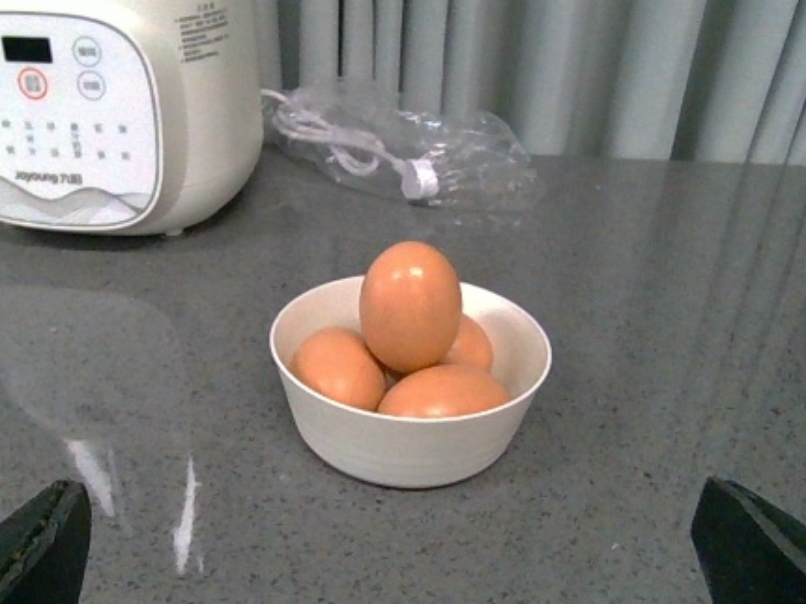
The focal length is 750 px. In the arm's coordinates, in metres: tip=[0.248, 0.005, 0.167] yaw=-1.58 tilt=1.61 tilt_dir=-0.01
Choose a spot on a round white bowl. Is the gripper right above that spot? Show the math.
Round white bowl: at (410, 447)
Going straight down, the gripper lands: below the picture
Offset right in the picture ≈ 0.024 m
Offset up in the picture ≈ 0.151 m
Picture right, in the arm's axes = (cos(yaw), sin(yaw)) = (cos(-1.58), sin(-1.58)) = (-0.009, -1.000)
Picture up, in the arm's axes = (-sin(yaw), cos(yaw)) = (1.000, -0.009)
Move = offset right × picture right + offset up × picture up = 0.024 × (-0.009, -1.000) + 0.151 × (1.000, -0.009) = (0.151, -0.025) m
Target = tip + move = (0.248, 0.005) + (0.151, -0.025) = (0.399, -0.020) m
Length of the move = √(0.151² + (-0.025)²) = 0.153 m
Lined up (within 0.02 m)? 0.153 ≥ 0.02, so no
